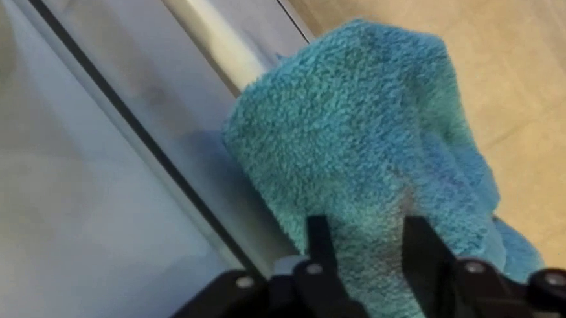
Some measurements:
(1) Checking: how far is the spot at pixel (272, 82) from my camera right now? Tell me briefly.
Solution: Maybe 0.168 m.
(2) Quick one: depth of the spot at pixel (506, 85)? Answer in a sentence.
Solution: The camera is 0.859 m from the spot at pixel (506, 85).
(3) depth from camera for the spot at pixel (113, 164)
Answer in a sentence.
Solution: I'd say 0.142 m.
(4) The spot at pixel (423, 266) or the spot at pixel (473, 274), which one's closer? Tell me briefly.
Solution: Closer: the spot at pixel (473, 274)
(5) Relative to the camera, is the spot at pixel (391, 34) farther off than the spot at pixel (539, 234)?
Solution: no
